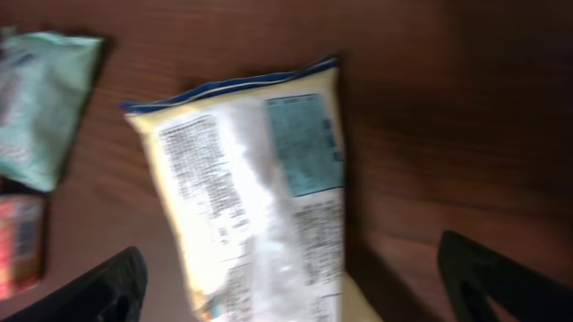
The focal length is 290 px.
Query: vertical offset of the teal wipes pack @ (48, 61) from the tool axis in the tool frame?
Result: 4.9 centimetres up.
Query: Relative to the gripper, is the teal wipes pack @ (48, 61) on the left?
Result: Yes.
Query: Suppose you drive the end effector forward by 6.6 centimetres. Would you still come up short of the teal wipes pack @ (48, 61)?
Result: Yes.
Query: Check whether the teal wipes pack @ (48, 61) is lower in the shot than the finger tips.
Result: No.
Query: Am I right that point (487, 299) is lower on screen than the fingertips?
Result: Yes.
